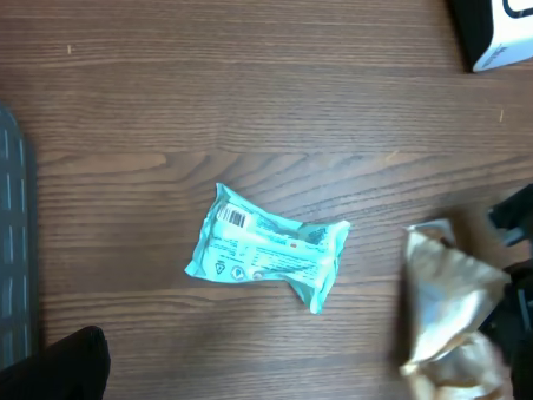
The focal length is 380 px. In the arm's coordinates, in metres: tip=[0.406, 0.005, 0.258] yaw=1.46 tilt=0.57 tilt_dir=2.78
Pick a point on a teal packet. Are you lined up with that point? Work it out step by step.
Teal packet: at (257, 247)
Where the gripper would land: (259, 279)
Gap right in the image ~ -0.002 m
Gap up in the image ~ 0.027 m
Image right, in the arm's axes = (cos(yaw), sin(yaw)) = (cos(1.46), sin(1.46)) = (0.111, 0.994)
Image up, in the arm's axes = (-sin(yaw), cos(yaw)) = (-0.994, 0.111)
Move = gap right * image right + gap up * image up = -0.002 * (0.111, 0.994) + 0.027 * (-0.994, 0.111) = (-0.027, 0.001) m
New position = tip + move = (0.406, 0.005) + (-0.027, 0.001) = (0.379, 0.006) m
Distance to move = sqrt((-0.027)**2 + 0.001**2) = 0.027 m
Lined up (within 0.02 m)? 0.027 >= 0.02, so no
